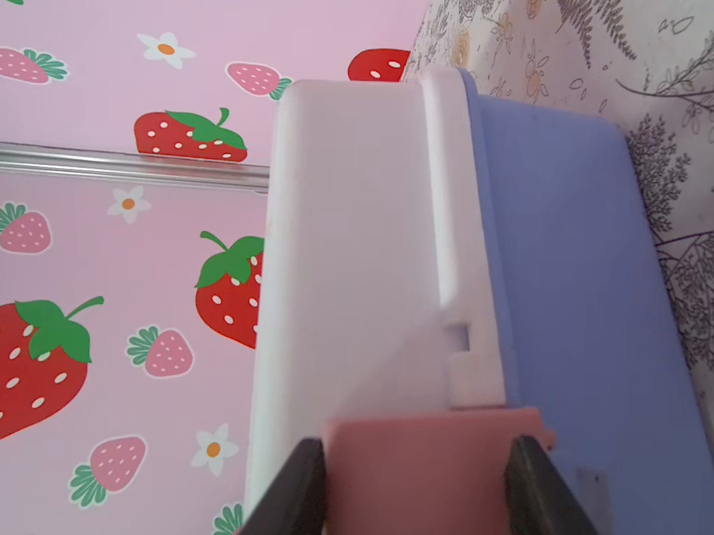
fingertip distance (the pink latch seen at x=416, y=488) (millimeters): 4
